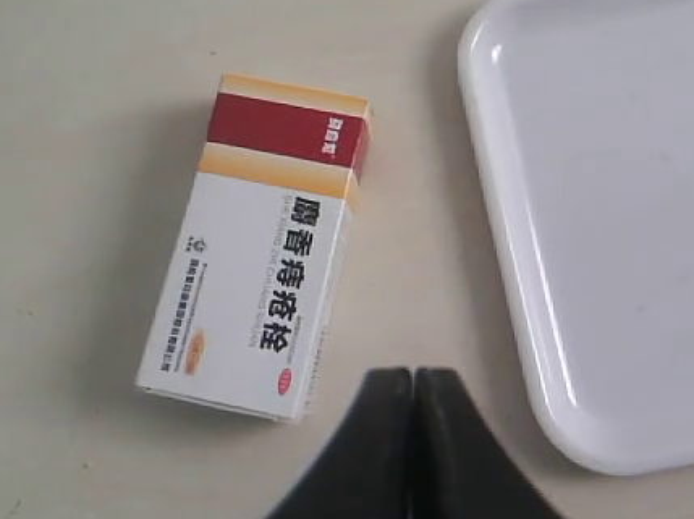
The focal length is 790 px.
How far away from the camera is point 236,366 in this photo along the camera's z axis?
11.45 inches

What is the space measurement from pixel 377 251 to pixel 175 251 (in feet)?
0.256

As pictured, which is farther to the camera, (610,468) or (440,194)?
(440,194)

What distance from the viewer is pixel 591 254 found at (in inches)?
12.12

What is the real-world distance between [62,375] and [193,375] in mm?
70

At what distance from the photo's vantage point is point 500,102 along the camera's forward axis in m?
0.321

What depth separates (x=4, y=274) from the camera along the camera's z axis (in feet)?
1.124

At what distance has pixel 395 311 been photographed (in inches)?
12.47

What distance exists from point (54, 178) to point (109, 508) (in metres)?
0.136

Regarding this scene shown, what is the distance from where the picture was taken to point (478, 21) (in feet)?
1.055

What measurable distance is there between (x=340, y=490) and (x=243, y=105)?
0.241m

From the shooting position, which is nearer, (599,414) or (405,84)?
(599,414)

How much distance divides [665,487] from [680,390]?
0.117 feet

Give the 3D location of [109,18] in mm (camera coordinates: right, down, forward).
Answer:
(-104, -106, 356)

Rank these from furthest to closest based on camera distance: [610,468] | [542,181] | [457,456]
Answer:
[542,181]
[610,468]
[457,456]

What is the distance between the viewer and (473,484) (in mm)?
84

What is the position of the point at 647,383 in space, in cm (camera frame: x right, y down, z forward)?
(11.4, 4.7, 29.7)

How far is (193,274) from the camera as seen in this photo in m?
0.299

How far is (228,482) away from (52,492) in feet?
0.225

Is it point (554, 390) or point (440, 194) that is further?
point (440, 194)

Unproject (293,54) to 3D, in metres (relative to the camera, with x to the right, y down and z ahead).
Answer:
(-0.023, -0.088, 0.341)

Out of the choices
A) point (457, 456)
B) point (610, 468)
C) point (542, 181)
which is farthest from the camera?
point (542, 181)

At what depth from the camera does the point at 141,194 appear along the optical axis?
340 millimetres
